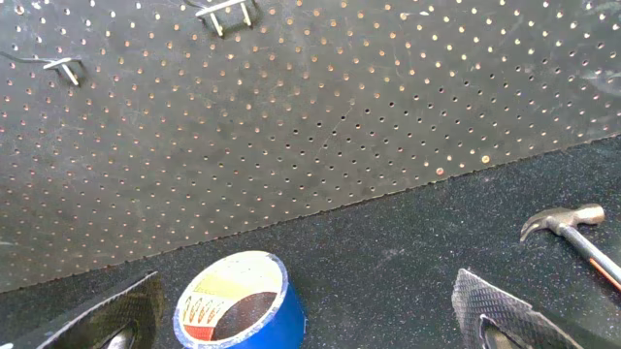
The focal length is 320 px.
claw alignment to the blue tape roll seen at (277,333) (centimeters; positive means right and up):
-2.4, -12.4
claw alignment to the metal hook seen at (54,64) (centimeters; count right and up as positive):
-25.1, 2.6
the hammer seen at (559,219) left or right of hand:
right
remaining TCP advance to the blue tape roll seen at (277,333) (centimeters):
6.8
